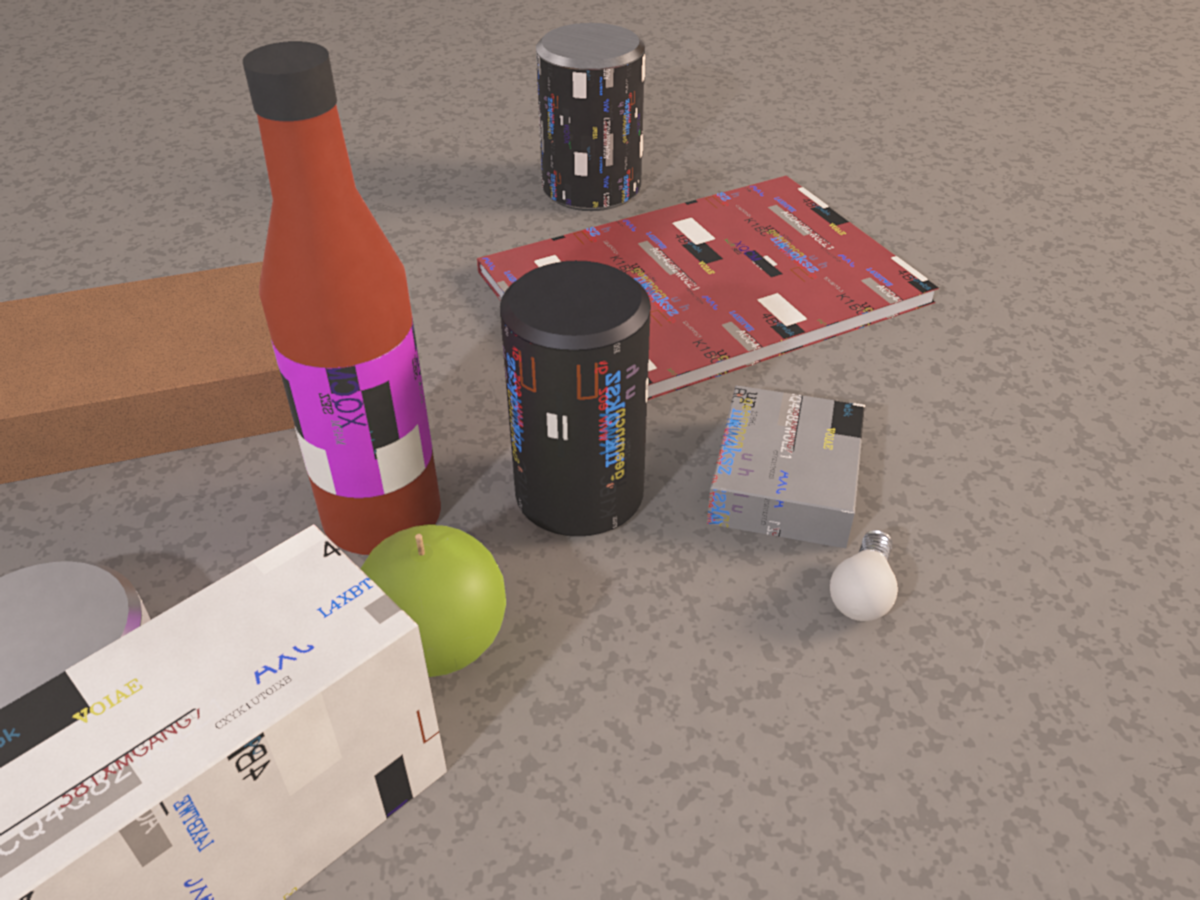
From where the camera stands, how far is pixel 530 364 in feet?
1.429

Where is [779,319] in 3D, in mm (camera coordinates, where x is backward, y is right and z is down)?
(-620, 109, -79)

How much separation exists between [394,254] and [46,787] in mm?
231

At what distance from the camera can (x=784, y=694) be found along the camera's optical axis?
43.8cm

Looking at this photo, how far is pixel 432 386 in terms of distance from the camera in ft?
1.943

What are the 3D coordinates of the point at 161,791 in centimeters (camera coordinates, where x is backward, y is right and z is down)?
(-30.1, -12.9, 10.0)

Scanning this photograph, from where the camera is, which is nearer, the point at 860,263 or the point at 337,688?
the point at 337,688

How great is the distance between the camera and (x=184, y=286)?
594 mm

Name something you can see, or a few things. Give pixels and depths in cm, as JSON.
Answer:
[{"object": "can", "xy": [591, 115], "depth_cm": 68.7}, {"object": "book", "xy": [736, 277], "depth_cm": 65.4}]

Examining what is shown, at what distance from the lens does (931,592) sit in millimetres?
479

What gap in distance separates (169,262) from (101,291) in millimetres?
107

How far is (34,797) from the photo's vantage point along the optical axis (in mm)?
300

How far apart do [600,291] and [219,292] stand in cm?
26.2

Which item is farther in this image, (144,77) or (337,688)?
(144,77)

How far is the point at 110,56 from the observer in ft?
3.124

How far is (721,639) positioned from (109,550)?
11.77 inches

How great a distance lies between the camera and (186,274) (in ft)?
1.978

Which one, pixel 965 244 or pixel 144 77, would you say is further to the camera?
pixel 144 77
